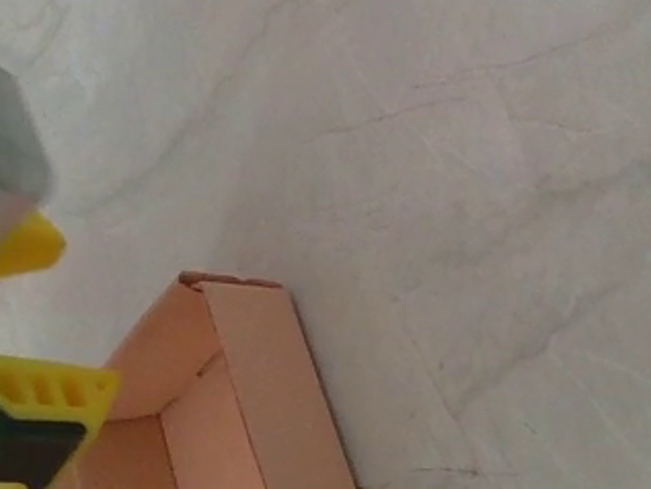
Answer this for the image: the spot at pixel x=378, y=50 closer to the camera than the spot at pixel x=598, y=87? Return a boolean.
False

Answer this for the image: the spot at pixel x=72, y=233 closer to the camera than the spot at pixel x=393, y=42? Return a boolean.
False

Answer this for the image: the spot at pixel x=479, y=105 closer to the camera than the spot at pixel x=192, y=46? Return a boolean.
True

